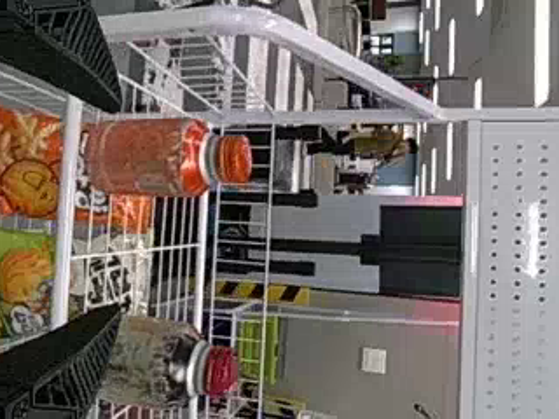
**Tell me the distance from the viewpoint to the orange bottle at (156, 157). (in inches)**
11.3 in

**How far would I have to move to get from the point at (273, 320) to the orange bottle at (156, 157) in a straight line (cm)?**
167.3 cm

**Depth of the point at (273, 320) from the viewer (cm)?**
185.3 cm

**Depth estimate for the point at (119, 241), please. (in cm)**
54.1 cm

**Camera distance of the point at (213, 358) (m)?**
0.288 m

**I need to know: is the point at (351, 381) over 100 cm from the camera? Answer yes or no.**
yes

